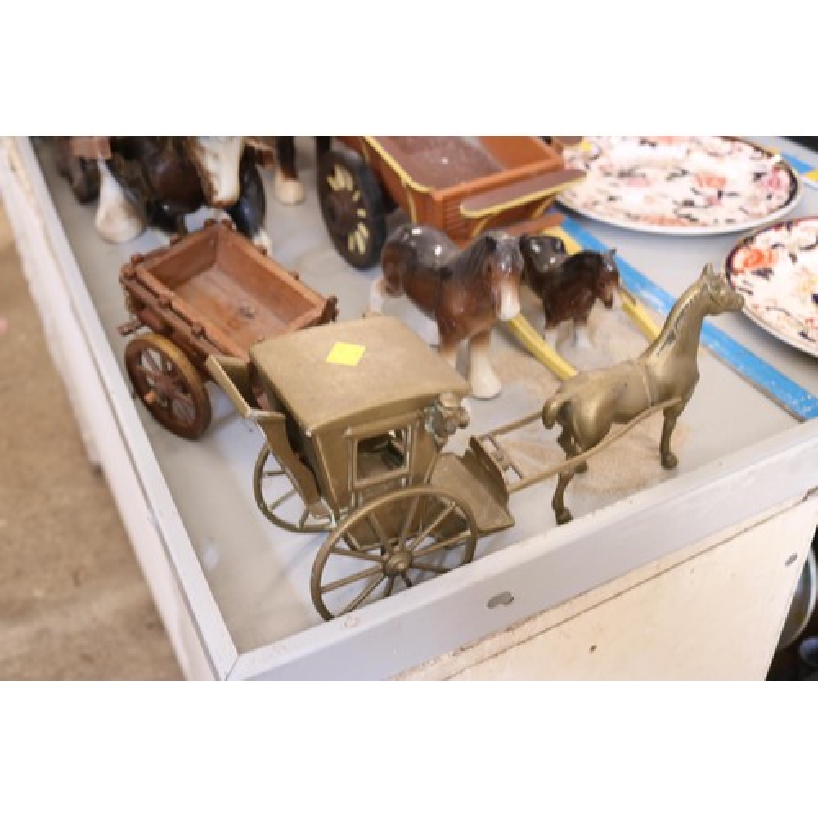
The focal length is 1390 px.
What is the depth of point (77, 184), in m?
1.40
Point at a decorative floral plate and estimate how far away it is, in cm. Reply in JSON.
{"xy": [679, 184], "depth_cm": 142.0}
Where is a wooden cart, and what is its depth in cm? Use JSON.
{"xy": [435, 185], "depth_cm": 131.4}
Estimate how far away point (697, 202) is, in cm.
138.6
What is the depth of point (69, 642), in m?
1.58
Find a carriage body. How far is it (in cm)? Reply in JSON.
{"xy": [365, 457], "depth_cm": 100.4}
